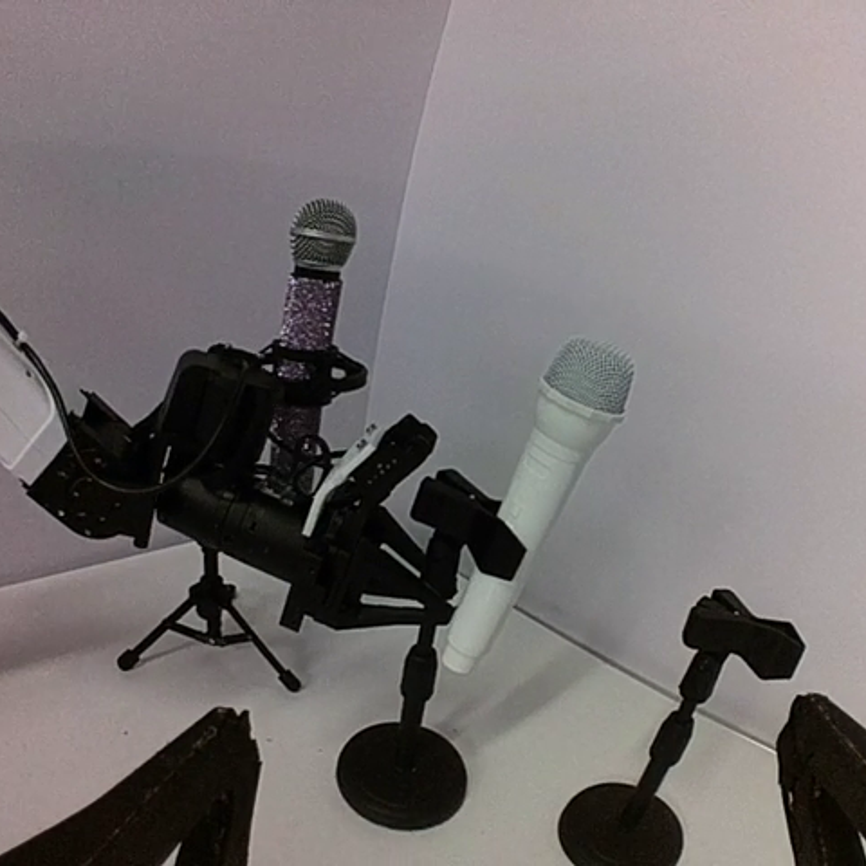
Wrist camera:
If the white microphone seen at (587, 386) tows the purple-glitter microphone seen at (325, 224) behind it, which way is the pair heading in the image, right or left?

right

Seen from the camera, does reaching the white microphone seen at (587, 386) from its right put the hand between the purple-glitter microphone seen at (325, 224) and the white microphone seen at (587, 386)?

no

